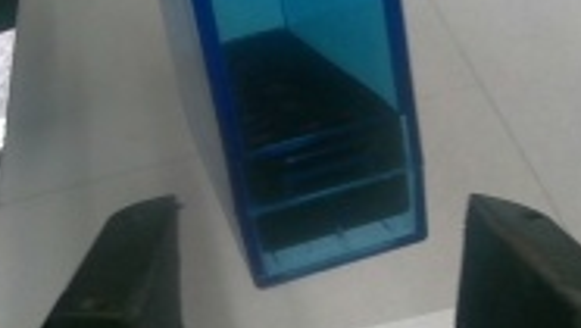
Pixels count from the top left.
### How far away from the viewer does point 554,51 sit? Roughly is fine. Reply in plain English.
Maybe 28 cm.

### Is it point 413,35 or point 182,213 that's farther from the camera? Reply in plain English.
Point 413,35 sits farther back.

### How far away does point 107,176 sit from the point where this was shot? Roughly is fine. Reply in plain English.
27 cm.

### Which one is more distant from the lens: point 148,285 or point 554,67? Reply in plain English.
Point 554,67 lies farther out.

